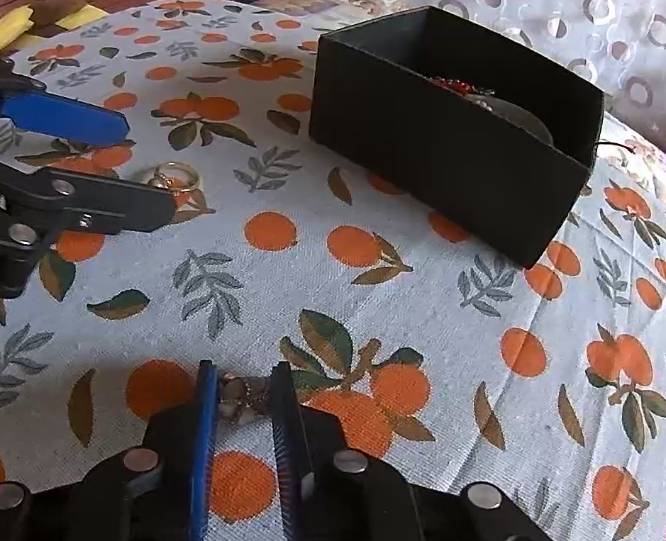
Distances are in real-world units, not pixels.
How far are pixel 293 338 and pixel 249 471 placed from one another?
46mm

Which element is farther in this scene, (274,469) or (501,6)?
(501,6)

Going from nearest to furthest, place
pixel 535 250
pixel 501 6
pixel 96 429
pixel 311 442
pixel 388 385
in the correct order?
pixel 311 442, pixel 96 429, pixel 388 385, pixel 535 250, pixel 501 6

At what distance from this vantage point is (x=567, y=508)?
0.382ft

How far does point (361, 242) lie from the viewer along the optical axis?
0.17m

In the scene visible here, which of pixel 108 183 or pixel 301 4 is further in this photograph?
pixel 301 4

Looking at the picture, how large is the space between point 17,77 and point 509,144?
196 millimetres

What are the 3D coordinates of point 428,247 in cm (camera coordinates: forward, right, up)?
(17.9, 4.0, 1.0)

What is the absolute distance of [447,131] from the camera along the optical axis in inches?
6.49

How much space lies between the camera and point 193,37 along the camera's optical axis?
0.29m

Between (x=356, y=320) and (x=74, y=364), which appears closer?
(x=74, y=364)

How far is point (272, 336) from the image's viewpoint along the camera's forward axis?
14.0cm

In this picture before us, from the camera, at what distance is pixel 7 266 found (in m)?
0.08

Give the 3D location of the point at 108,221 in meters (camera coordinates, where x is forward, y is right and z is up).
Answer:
(0.123, -0.069, 0.016)

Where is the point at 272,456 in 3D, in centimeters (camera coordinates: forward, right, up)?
(11.5, -1.6, -5.2)

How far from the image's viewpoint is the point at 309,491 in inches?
2.91

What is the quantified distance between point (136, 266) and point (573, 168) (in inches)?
6.47

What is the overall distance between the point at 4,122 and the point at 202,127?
0.413 ft

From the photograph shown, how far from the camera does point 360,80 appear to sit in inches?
6.86

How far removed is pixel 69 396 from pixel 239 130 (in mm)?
152

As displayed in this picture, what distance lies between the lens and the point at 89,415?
0.11 metres

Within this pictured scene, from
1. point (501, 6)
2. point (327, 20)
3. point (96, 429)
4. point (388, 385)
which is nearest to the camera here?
point (96, 429)

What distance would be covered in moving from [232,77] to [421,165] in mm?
140
